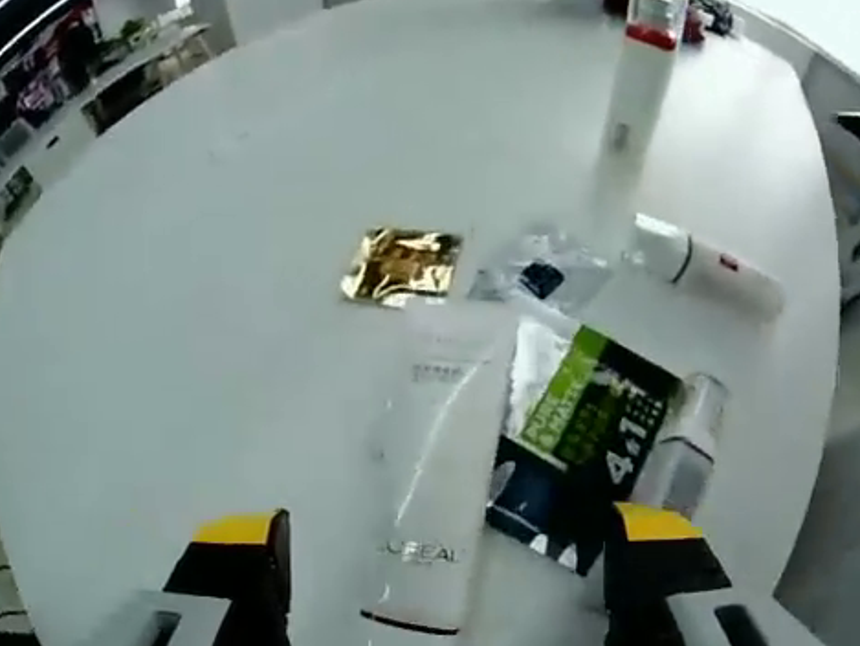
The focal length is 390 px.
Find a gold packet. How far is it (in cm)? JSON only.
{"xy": [400, 263], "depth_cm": 24.0}
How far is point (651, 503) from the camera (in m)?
0.134
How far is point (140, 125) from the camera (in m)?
0.472
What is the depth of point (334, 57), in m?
0.462
